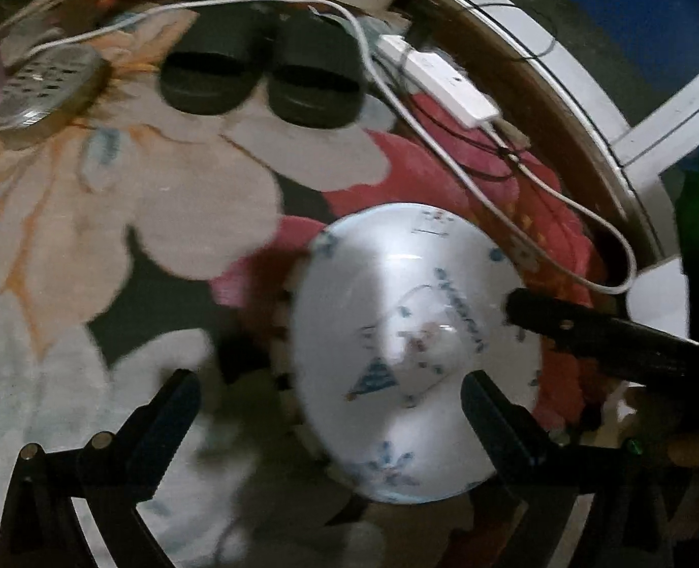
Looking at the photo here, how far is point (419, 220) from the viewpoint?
0.660ft

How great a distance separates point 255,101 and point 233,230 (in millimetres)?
138

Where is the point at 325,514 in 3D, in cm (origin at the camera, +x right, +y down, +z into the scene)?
(-1.3, 14.5, 15.8)

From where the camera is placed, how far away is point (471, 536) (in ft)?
0.58

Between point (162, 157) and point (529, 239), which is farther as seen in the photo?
point (529, 239)

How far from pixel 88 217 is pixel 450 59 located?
1.884 feet

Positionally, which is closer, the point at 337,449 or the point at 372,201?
the point at 337,449

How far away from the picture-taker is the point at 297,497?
0.16m

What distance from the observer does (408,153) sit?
28.5 centimetres

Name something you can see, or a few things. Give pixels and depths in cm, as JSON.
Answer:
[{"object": "bowl", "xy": [412, 347], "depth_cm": 19.8}]

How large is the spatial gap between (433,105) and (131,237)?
360 mm

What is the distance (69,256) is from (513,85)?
0.63 m

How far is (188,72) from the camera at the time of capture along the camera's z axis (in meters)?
0.21

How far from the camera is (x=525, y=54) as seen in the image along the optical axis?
0.37 meters

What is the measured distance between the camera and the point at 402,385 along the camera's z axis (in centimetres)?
18.6

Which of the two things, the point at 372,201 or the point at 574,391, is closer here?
the point at 372,201

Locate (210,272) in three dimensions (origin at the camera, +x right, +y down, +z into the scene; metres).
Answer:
(-0.087, -0.007, 0.183)

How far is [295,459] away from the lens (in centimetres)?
16.5
